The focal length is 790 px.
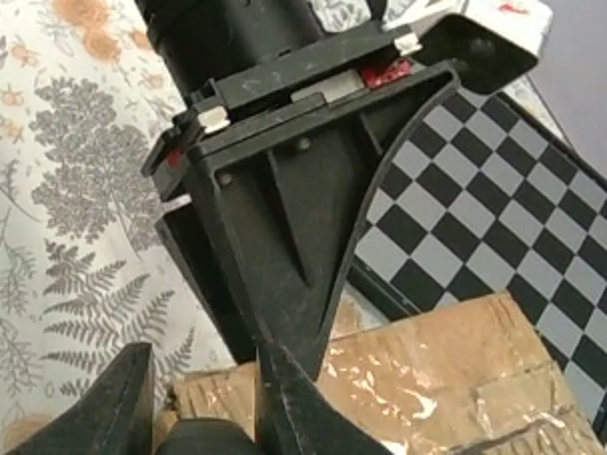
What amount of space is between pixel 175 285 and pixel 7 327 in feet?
0.380

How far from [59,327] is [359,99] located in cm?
27.8

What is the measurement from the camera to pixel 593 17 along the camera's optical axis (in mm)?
839

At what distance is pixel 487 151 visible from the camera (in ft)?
2.377

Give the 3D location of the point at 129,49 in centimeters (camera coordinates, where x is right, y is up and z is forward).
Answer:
(-14.0, 14.2, 62.4)

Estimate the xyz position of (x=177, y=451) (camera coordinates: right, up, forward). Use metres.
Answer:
(-0.017, -0.030, 0.104)

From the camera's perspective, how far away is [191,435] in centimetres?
11.1

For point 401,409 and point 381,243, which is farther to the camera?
point 381,243

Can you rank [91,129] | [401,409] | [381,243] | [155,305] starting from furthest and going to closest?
[381,243]
[91,129]
[155,305]
[401,409]

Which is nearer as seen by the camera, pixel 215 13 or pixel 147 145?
pixel 215 13

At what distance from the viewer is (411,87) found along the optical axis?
0.272m

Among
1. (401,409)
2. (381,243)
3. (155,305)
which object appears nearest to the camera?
(401,409)

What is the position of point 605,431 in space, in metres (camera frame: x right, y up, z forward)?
(0.220, -0.151, 0.598)

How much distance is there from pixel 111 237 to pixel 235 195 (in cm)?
28.5

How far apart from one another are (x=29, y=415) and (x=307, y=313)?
0.239 metres

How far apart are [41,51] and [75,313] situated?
0.222 m

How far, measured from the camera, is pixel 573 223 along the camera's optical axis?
0.723 metres

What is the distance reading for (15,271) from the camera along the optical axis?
470 mm

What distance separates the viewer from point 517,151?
2.446 ft

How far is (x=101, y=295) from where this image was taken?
0.489m

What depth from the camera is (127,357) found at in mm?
131

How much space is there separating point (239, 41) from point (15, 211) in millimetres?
287
